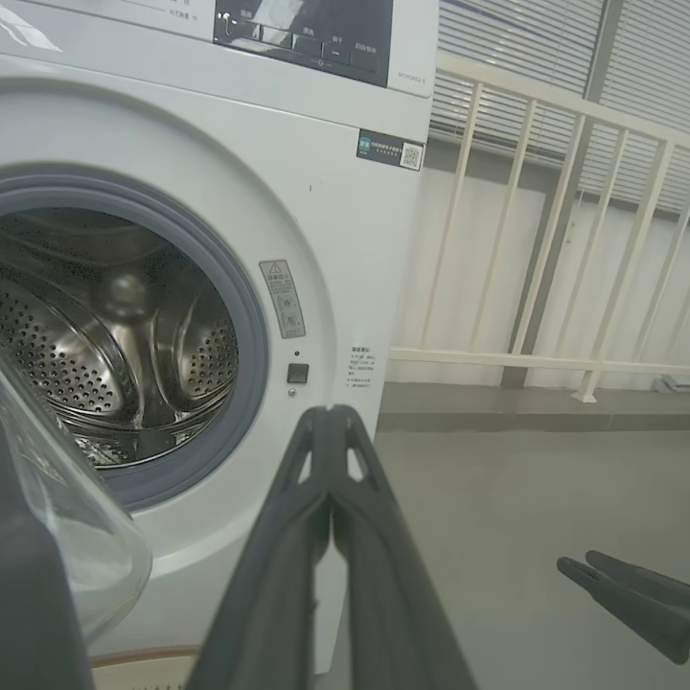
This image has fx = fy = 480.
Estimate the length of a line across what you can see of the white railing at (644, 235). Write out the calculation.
Actual span ~ 73.1 cm
Opposite edges: (615, 372), (668, 127)
Span in the image = sqrt((668 - 615)**2 + (372 - 127)**2) = 251 px
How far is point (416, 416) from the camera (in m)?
1.396
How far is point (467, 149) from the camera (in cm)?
126.3
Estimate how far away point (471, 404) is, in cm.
147.2
